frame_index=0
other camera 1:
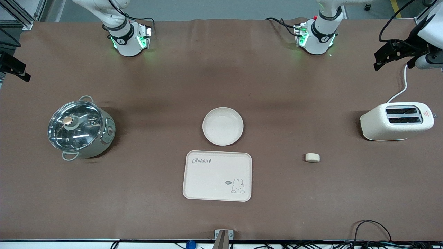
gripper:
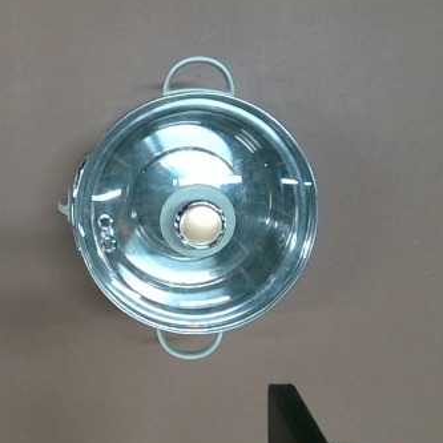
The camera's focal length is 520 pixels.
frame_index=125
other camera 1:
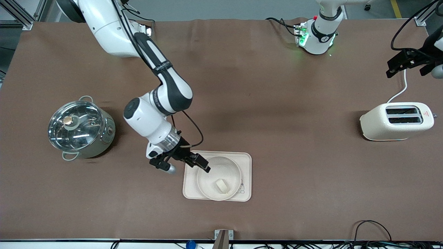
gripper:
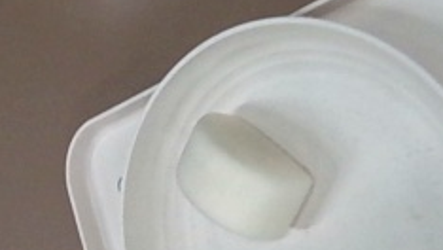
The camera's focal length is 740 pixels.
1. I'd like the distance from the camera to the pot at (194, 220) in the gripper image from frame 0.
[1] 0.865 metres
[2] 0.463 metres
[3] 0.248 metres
[2] 0.463 metres
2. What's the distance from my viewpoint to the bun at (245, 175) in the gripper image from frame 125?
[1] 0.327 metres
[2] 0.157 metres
[1] 0.327 metres
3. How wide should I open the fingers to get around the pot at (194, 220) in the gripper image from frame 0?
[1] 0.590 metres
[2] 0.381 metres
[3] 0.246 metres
[3] 0.246 metres
